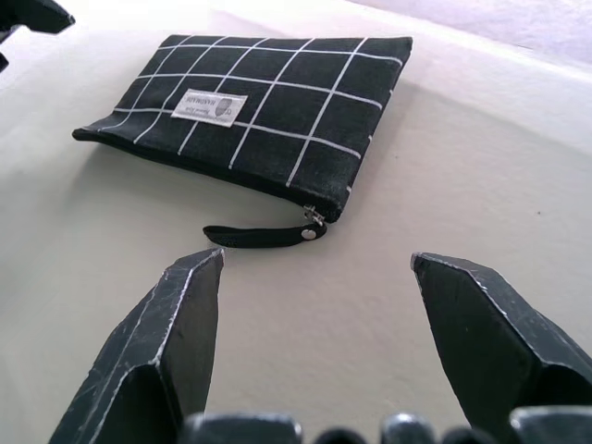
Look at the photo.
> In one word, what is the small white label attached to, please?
Pouch
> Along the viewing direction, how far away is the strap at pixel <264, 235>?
0.194 metres
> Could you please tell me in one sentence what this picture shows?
A black zip pouch with a white grid pattern lies on a pale surface in front of a gripper's dark jaws.
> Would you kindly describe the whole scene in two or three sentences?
A flat black pouch with white grid lines, a small white label and a short black wrist strap rests on a plain, pale surface. Two dark, worn gripper jaws reach in from the bottom of the view, open and not holding anything. Part of another dark object shows at the upper left edge.
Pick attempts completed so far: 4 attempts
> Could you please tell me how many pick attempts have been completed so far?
So far, 4 attempts have been completed.
